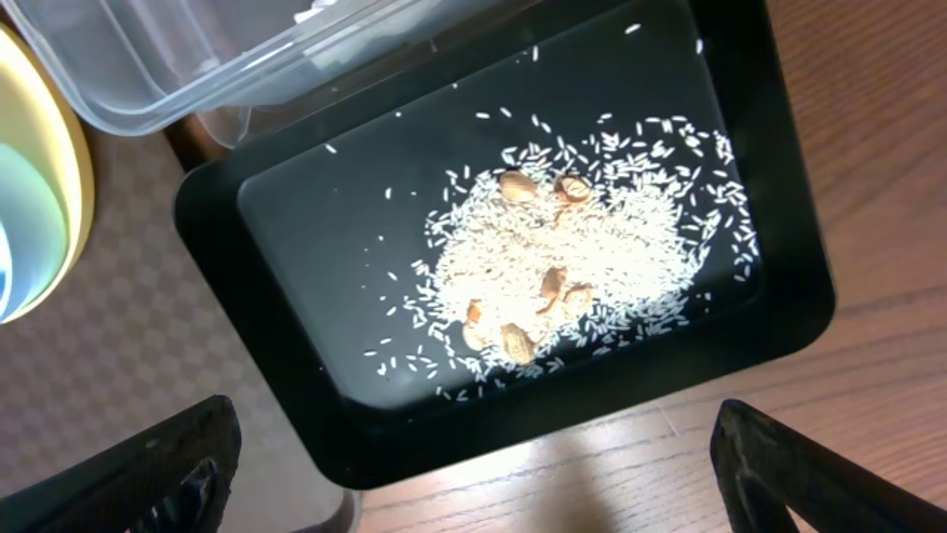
Left of the end effector or right of it, where's the yellow plate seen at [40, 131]? Answer in a sentence.
For the yellow plate, it's left.
Say the depth of the yellow plate. Answer in a sentence.
I'd estimate 24.5 cm.
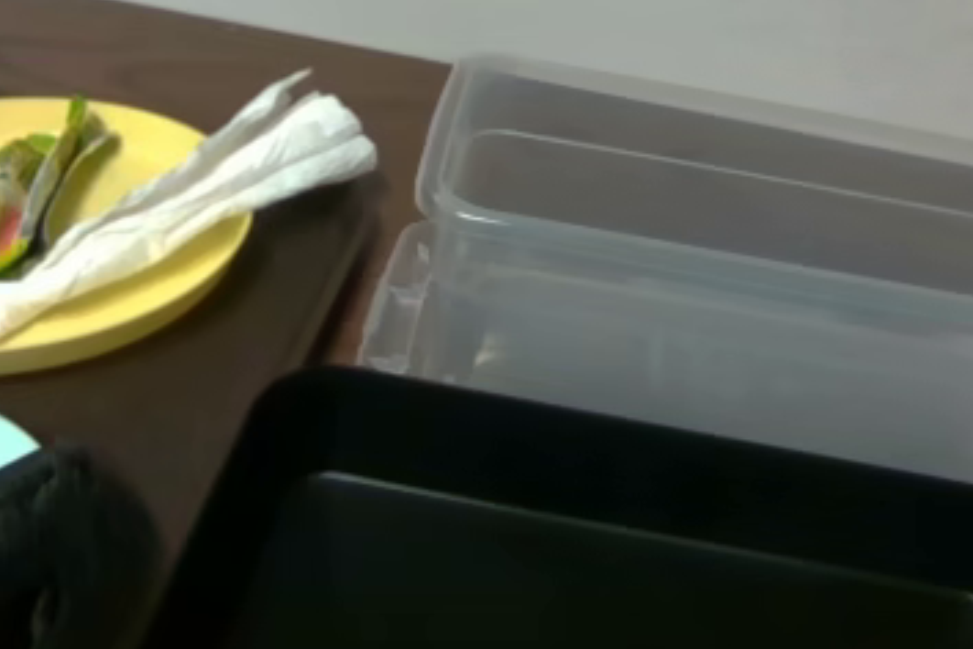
Left of the end effector or right of it, where's the white napkin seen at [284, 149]? Answer in a sentence.
For the white napkin, it's left.
Say the depth of the white napkin. Answer in a sentence.
I'd estimate 39.4 cm.
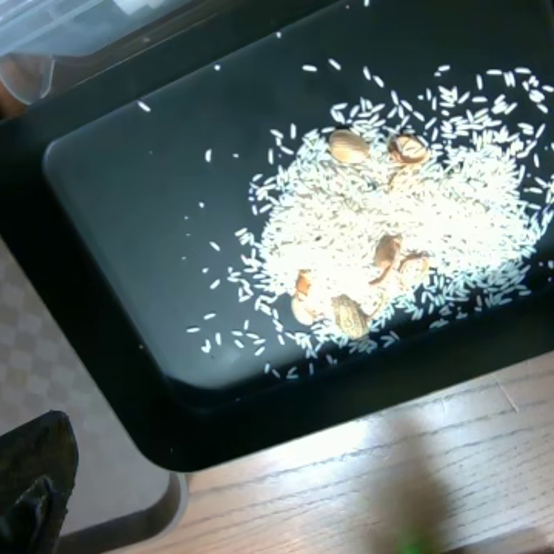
Left of the end effector or right of it, where's the black tray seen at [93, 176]? Answer in a sentence.
For the black tray, it's left.
Say the depth of the black tray. Answer in a sentence.
I'd estimate 24.6 cm.
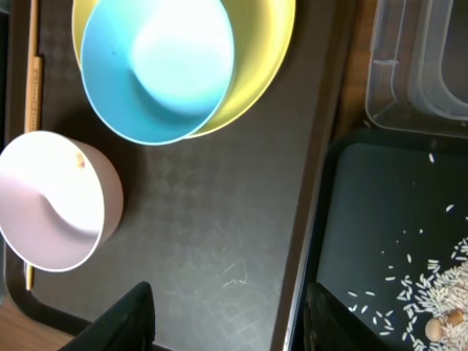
Left of the end effector or right of it, where's the yellow plate seen at [262, 17]? Answer in a sentence.
For the yellow plate seen at [262, 17], it's right.
Say the depth of the yellow plate seen at [262, 17]. Answer in a sentence.
I'd estimate 25.0 cm.
